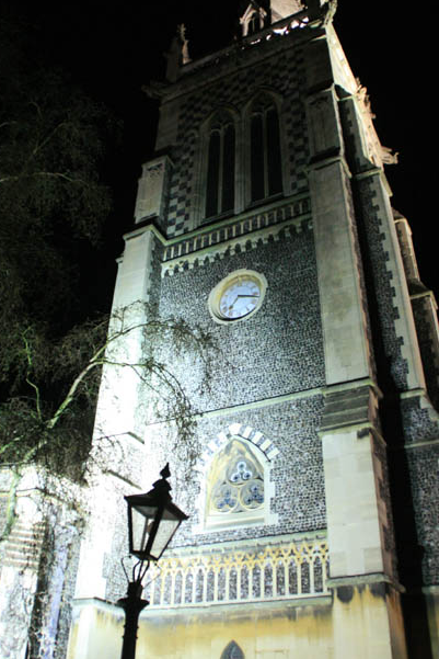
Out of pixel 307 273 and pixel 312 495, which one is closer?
pixel 312 495

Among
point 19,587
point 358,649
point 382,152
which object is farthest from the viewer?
point 382,152

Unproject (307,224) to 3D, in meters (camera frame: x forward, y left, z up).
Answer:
(15.06, -2.14, 2.57)

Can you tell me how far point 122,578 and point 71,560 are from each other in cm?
108

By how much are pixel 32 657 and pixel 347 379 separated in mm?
7598

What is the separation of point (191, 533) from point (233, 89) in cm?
1452

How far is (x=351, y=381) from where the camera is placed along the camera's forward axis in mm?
11673

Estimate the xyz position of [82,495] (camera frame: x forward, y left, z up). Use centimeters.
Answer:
(1096, 242, -293)

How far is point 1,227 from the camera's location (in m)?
11.9

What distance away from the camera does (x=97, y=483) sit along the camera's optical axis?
11508mm

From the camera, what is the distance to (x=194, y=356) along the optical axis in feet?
48.1

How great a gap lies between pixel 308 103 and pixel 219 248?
16.2 ft

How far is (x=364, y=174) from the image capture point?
15625mm

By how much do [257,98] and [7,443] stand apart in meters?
14.4

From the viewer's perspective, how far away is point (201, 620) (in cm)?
1127

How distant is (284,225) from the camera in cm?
1539

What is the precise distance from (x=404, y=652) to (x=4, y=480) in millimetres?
8340

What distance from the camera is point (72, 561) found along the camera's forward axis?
491 inches

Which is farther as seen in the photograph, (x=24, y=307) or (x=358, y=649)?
(x=24, y=307)

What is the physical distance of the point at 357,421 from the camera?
35.4 ft

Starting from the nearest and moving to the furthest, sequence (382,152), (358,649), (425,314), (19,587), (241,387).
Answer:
(358,649)
(19,587)
(241,387)
(425,314)
(382,152)

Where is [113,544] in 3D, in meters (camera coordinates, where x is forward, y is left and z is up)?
(12.43, 2.13, -4.31)

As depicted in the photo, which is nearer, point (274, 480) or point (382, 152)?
point (274, 480)
